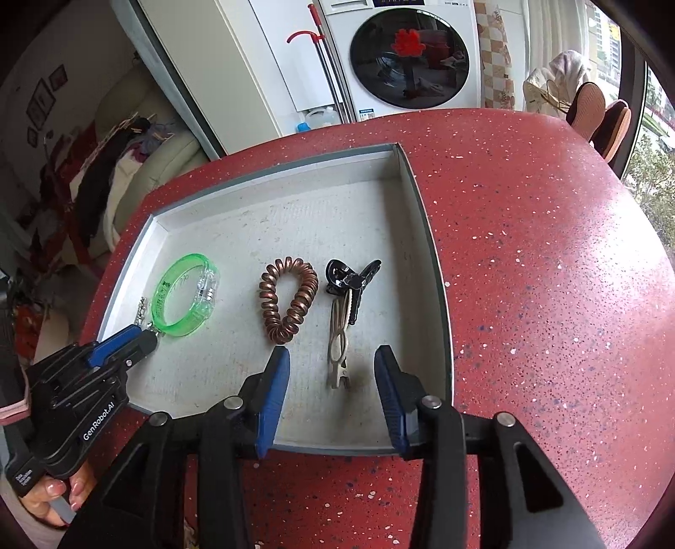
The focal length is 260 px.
Looking through the camera, the point at (392, 408) is about 81 mm away.
The Euclidean distance from the point at (235, 311) to the point at (398, 181) measures 169 mm.
The segment joining the point at (527, 302) and the point at (471, 318) has a length of 43 mm.
The z-distance from the camera to the point at (235, 311) is 183 mm.
Checking the point at (398, 181) against the point at (471, 318), the farther from the camera turns out to be the point at (398, 181).
Between the point at (392, 408) and the point at (508, 361), the distance is 89 mm.
